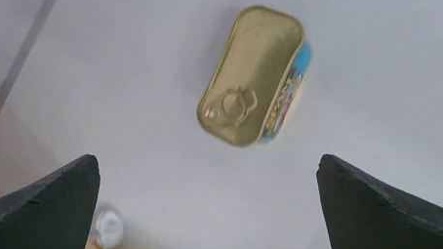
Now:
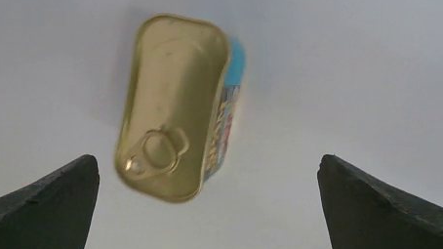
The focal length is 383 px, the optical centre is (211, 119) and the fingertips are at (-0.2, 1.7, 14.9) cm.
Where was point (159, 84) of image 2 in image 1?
[244, 56]
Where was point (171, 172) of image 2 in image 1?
[239, 123]
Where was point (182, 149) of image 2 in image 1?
[251, 106]
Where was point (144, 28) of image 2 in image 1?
[243, 14]
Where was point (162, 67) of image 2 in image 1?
[249, 44]
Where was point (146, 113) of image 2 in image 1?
[229, 76]
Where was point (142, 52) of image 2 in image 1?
[237, 30]
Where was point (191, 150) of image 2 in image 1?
[257, 109]
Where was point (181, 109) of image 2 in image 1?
[256, 77]
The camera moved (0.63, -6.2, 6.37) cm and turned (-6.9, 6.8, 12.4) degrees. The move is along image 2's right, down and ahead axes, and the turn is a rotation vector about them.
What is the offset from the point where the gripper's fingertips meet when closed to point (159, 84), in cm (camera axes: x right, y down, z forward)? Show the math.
Match in image 1: (244, 56)
Lens distortion: small
With the camera's turn undone = (244, 56) rotated by (6.9, -6.8, -12.4) degrees = (179, 7)
Disparity in y = 7 - 84 = -77 px
Pixels from centre = 7 - 119 = -112 px
Depth = (focal length × move down - pixels from centre × move ahead) / disparity = (383 × (-6.2) - (-112) × 6.37) / (-77) = (-2374.6 - (-713.44)) / (-77) = -1661.16 / (-77) = 21.6 cm
Right of the camera = (x - centre x) × depth / focal length = (159 - 211) × 21.6 / 383 = -2.9 cm
Down from the camera = (y - centre y) × depth / focal length = (84 - 119) × 21.6 / 383 = -2.0 cm
Offset = (right, down, depth) - fingertips = (-2.9, -2.0, 21.6) - (-0.2, 1.7, 14.9) = (-2.7, -3.7, 6.7) cm
Between the fingers? no
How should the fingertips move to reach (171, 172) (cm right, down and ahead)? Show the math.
Match in image 1: (239, 123)
Lens distortion: small
With the camera's turn undone = (239, 123) rotated by (6.9, -6.8, -12.4) degrees = (189, 76)
Disparity in y = 76 - 172 = -96 px
Pixels from centre = 76 - 119 = -43 px
Depth = (focal length × move down - pixels from centre × move ahead) / disparity = (383 × (-6.2) - (-43) × 6.37) / (-96) = (-2374.6 - (-273.91)) / (-96) = -2100.69 / (-96) = 21.9 cm
Right of the camera = (x - centre x) × depth / focal length = (171 - 211) × 21.9 / 383 = -2.3 cm
Down from the camera = (y - centre y) × depth / focal length = (172 - 119) × 21.9 / 383 = 3.0 cm
Offset = (right, down, depth) - fingertips = (-2.3, 3.0, 21.9) - (-0.2, 1.7, 14.9) = (-2.1, 1.3, 7.0) cm
Between the fingers? no
